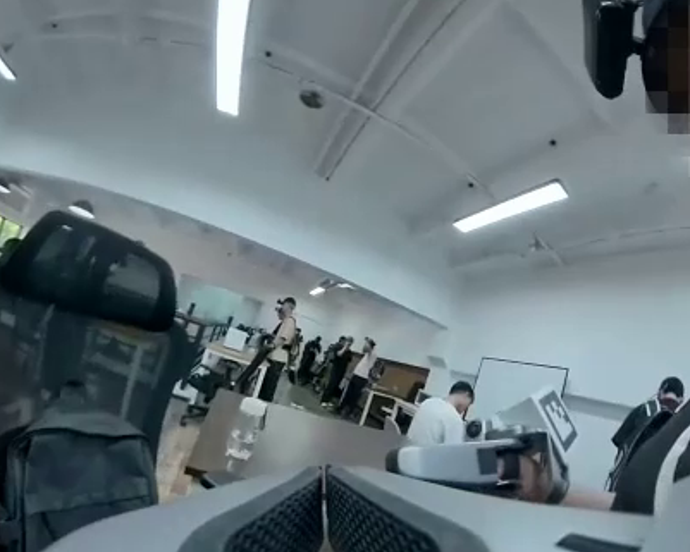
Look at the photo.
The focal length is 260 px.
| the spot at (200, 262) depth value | 527 centimeters |
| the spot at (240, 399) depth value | 105 centimeters |
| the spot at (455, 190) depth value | 313 centimeters |
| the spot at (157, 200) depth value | 281 centimeters |
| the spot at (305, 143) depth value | 324 centimeters |
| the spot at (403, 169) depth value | 314 centimeters |
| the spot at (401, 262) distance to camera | 388 centimeters |
